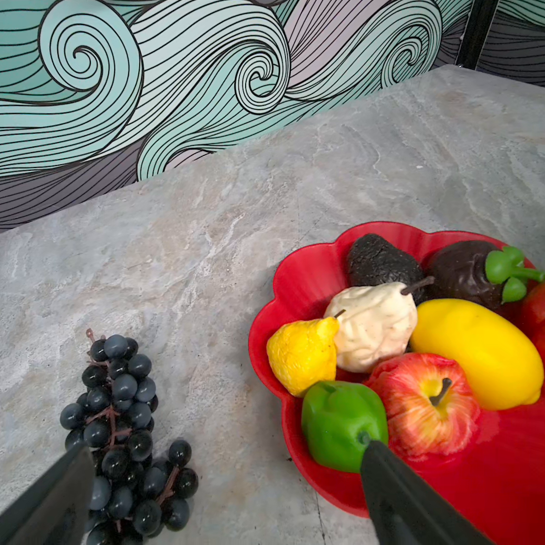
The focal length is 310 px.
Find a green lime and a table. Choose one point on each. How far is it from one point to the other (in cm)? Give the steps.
Green lime: pixel (341, 423), depth: about 17.5 cm
Table: pixel (220, 206), depth: about 47.3 cm
Offset across the image: about 18.9 cm
Depth offset = 47.3 - 17.5 = 29.8 cm
Straight-line distance = sqrt(offset across the image^2 + depth offset^2) = sqrt(18.9^2 + 29.8^2) = 35.3 cm
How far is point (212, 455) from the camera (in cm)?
25.3
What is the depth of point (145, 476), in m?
0.219
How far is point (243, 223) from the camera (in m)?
0.438
